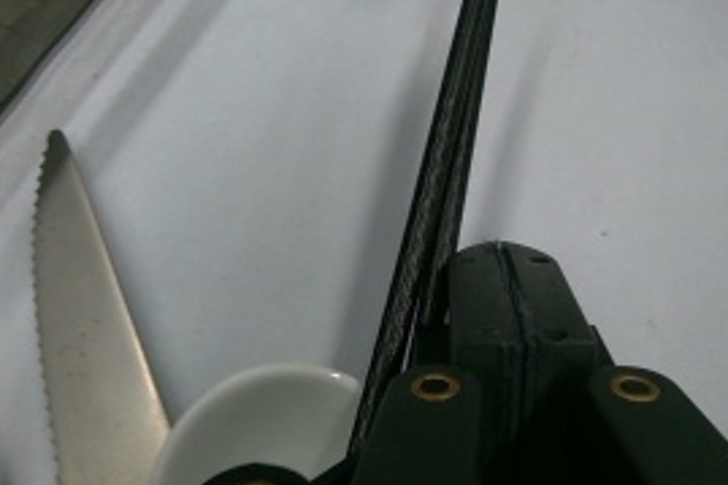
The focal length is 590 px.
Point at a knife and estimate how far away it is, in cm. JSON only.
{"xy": [109, 418], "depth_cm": 10.4}
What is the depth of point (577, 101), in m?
0.14
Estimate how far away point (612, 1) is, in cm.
16.0
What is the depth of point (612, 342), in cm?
12.0
